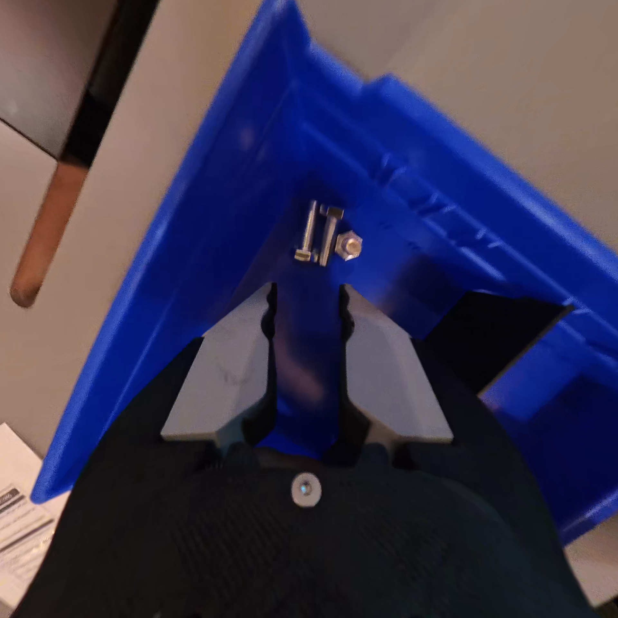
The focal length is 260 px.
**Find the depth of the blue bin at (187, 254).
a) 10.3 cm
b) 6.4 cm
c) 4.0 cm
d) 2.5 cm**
a)

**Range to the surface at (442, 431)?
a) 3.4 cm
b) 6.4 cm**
b)

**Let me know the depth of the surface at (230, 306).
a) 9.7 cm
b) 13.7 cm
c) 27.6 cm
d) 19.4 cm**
d)

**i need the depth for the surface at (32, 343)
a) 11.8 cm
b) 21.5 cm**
b)

